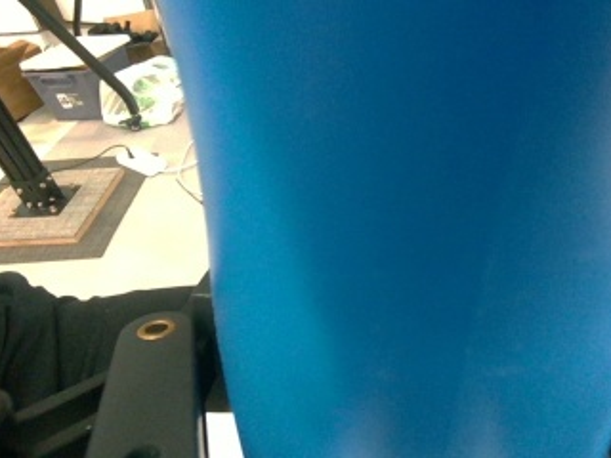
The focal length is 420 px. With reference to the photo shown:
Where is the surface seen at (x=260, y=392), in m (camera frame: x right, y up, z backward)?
(-0.007, -0.026, -0.066)

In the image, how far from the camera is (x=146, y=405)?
0.208 feet

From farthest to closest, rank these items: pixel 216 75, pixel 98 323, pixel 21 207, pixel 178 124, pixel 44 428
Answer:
pixel 178 124
pixel 21 207
pixel 98 323
pixel 44 428
pixel 216 75

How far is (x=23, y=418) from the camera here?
0.239 ft

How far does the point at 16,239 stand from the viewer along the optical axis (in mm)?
1473

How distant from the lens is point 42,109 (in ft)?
7.865

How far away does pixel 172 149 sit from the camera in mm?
1860

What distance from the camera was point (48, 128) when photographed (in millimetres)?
2168

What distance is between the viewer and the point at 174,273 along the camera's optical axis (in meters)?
1.254

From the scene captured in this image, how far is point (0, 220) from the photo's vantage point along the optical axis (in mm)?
1583

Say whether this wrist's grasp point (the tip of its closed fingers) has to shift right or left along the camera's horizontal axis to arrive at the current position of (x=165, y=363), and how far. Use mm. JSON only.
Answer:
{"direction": "left", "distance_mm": 43}

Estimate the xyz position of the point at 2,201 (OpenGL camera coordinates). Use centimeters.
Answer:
(-114.9, 10.6, -167.9)

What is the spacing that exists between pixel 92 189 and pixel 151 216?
354 millimetres

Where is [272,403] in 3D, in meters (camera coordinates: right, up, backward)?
(-0.005, -0.027, -0.065)

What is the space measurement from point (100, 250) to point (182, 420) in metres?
1.468

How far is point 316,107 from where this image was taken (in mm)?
40

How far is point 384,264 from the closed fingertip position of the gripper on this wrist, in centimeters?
6.7

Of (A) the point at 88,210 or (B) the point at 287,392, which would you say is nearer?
(B) the point at 287,392

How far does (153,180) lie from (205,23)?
1.736 meters

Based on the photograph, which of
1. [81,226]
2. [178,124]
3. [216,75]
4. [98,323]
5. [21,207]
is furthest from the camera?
[178,124]

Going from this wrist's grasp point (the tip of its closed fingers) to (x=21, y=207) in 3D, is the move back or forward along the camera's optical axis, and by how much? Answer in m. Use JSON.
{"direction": "forward", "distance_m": 1.519}

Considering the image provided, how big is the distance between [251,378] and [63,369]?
345mm

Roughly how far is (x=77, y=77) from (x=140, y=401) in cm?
244.1

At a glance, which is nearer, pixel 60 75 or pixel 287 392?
pixel 287 392

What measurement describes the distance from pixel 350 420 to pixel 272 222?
3.1cm

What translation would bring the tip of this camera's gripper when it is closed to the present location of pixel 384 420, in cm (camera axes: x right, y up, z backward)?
(-0.8, -2.0, 5.5)

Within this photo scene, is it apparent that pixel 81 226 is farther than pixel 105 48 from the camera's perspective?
No
